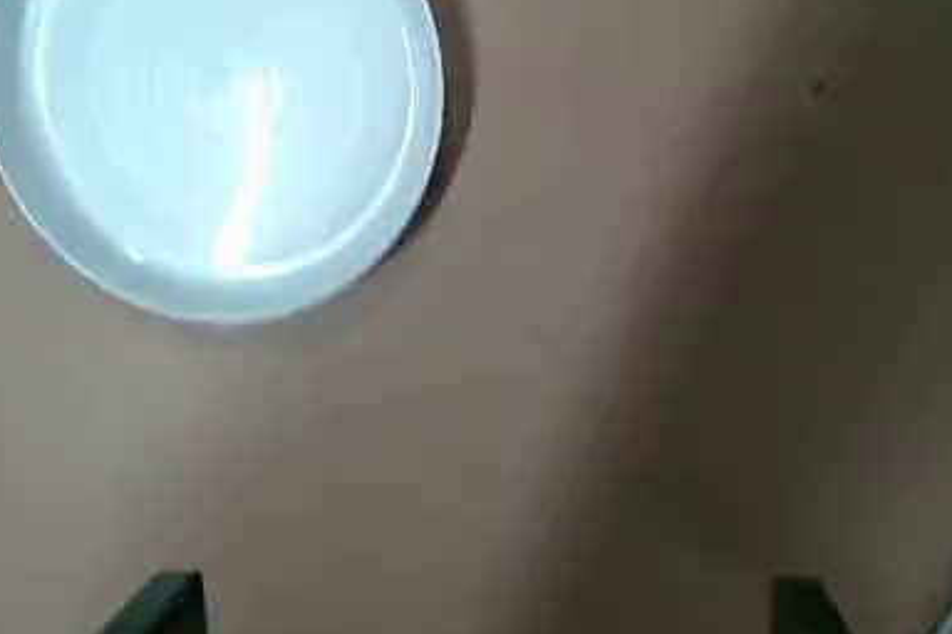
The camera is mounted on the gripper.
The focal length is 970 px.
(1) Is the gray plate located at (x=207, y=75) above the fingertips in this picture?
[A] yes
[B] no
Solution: A
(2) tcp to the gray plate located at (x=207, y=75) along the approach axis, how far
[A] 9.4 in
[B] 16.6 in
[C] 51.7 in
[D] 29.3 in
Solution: A
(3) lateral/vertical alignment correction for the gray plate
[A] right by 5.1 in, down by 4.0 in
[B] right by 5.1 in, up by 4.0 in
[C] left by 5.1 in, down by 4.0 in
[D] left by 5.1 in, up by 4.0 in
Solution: D
